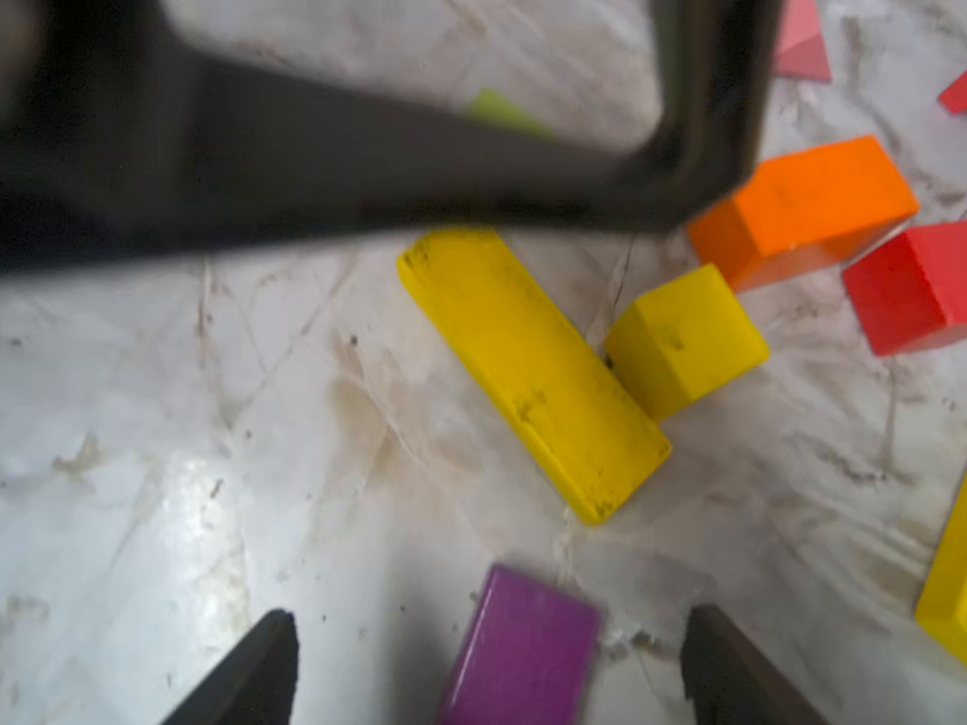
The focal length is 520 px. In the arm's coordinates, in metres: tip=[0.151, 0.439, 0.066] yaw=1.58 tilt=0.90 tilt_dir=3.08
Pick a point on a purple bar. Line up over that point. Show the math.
Purple bar: pixel (509, 688)
Where the gripper would land: (485, 626)
Offset right in the picture ≈ 0.006 m
Offset up in the picture ≈ -0.012 m
Picture right, in the arm's axes = (cos(yaw), sin(yaw)) = (cos(1.58), sin(1.58)) = (-0.009, 1.000)
Picture up, in the arm's axes = (-sin(yaw), cos(yaw)) = (-1.000, -0.009)
Move = offset right × picture right + offset up × picture up = 0.006 × (-0.009, 1.000) + (-0.012) × (-1.000, -0.009) = (0.012, 0.006) m
Target = tip + move = (0.151, 0.439) + (0.012, 0.006) = (0.163, 0.445) m
Length of the move = √(0.012² + 0.006²) = 0.013 m
Lined up before the move (within 0.02 m)? 0.013 < 0.02, so yes
